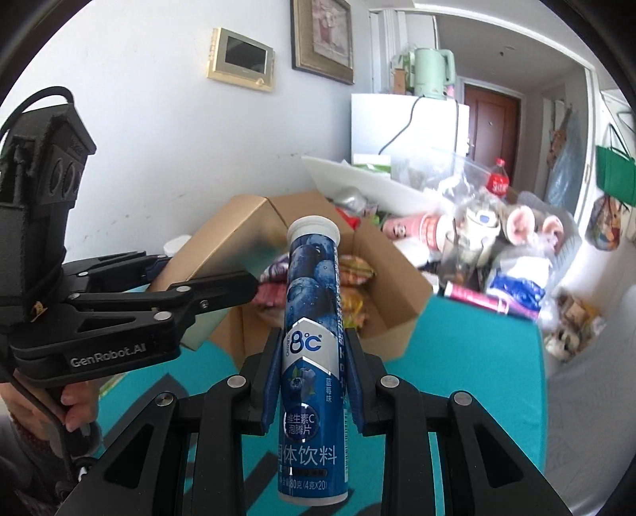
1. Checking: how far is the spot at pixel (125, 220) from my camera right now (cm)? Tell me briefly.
I'd say 36.9 cm.
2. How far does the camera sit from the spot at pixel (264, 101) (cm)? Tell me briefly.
The camera is 57.9 cm from the spot at pixel (264, 101).
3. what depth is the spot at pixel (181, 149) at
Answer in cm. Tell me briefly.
The camera is 43.1 cm from the spot at pixel (181, 149).
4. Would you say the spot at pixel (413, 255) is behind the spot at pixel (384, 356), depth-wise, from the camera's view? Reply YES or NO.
YES
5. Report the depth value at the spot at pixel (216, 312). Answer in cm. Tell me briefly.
It's 13.8 cm away.
